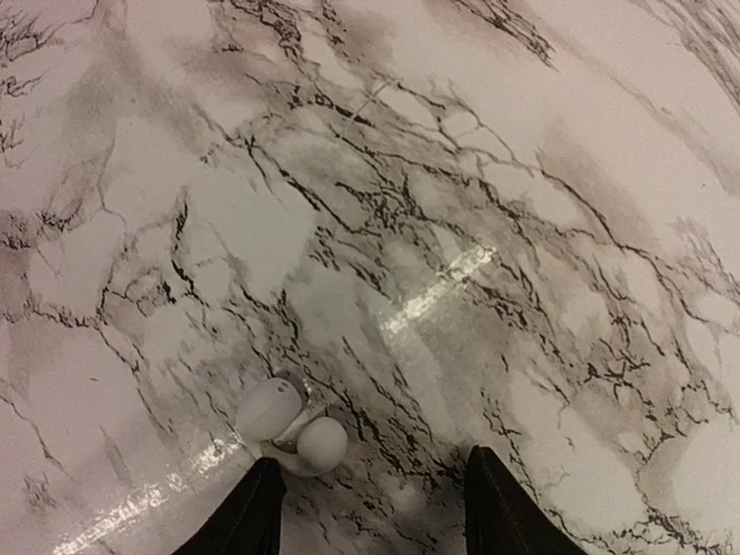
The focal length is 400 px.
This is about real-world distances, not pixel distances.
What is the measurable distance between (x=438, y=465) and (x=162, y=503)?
0.262 feet

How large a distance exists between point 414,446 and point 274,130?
98mm

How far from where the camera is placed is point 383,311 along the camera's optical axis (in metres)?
0.104

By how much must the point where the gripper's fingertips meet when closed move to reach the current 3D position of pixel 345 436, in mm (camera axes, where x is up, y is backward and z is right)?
(11, -1, -5)

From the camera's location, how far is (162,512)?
0.092 m

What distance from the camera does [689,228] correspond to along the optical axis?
11.2 cm

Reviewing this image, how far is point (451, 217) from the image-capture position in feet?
0.358

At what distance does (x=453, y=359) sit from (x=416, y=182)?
0.164 ft

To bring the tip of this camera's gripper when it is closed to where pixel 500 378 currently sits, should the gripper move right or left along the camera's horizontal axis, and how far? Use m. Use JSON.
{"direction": "right", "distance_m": 0.037}

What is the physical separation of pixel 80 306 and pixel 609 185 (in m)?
0.174

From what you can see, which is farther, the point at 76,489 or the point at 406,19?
the point at 406,19

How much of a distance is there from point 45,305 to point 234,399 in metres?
0.073

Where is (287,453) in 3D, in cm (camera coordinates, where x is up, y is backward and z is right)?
(-4.6, -9.4, -1.9)

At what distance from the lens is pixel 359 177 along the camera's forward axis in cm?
11.0

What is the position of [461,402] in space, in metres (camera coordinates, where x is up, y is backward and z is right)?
(-0.034, -0.100, 0.027)

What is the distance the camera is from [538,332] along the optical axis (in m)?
0.104

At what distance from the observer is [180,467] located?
95 mm

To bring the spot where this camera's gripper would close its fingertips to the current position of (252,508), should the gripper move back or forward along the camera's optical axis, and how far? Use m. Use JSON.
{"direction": "back", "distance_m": 0.024}

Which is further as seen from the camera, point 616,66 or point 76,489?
point 616,66

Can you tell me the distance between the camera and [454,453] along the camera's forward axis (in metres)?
0.098

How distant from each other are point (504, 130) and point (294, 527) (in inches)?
5.24

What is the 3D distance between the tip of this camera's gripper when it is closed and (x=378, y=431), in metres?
0.012

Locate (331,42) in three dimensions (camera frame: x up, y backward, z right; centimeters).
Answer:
(7.8, -11.9, -1.0)

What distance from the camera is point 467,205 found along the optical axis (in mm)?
110
